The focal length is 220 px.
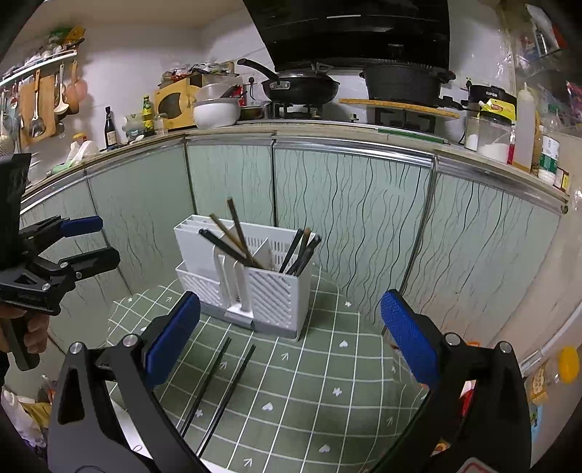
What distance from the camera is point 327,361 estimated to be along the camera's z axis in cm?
33.4

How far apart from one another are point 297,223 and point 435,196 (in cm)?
42.0

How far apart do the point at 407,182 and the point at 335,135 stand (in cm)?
21.4

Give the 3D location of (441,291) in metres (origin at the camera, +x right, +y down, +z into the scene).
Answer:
(0.439, 0.170, 0.516)

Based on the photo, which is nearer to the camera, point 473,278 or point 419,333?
point 419,333

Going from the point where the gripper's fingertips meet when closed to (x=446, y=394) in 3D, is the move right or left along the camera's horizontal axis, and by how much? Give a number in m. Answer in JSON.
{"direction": "right", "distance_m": 0.046}

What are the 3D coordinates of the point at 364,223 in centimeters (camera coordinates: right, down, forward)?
(20.7, -2.5, 58.5)

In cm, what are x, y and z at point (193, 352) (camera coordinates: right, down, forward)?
(-17.2, 21.6, 33.8)

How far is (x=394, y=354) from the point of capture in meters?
0.332

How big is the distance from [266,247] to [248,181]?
424mm

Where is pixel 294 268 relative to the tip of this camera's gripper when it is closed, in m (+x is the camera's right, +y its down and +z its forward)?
(0.006, 0.008, 0.145)

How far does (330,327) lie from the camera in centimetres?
39.8

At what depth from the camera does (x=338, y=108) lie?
0.984 metres

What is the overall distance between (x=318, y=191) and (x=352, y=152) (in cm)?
15.4

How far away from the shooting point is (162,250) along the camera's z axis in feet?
2.863

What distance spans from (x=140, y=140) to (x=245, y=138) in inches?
19.25

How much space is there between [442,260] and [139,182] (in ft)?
3.362

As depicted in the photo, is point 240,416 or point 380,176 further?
point 380,176

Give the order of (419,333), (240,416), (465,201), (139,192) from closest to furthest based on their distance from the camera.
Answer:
1. (419,333)
2. (240,416)
3. (465,201)
4. (139,192)

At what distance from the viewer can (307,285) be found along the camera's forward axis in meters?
0.360

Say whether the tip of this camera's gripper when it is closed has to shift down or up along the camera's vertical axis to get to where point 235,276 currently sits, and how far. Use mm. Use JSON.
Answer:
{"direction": "down", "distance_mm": 29}

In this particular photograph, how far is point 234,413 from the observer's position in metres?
0.247

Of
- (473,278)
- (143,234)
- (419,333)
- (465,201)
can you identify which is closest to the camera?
(419,333)

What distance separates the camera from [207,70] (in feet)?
2.783

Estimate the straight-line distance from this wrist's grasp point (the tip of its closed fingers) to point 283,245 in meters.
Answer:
0.241

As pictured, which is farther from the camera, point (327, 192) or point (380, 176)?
point (327, 192)

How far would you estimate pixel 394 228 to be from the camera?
0.542 metres
